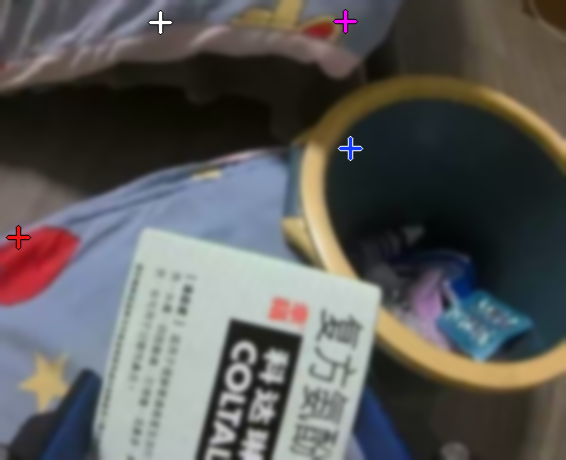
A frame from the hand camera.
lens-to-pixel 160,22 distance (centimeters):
30
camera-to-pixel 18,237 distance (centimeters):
28
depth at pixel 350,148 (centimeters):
31
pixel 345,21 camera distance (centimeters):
22
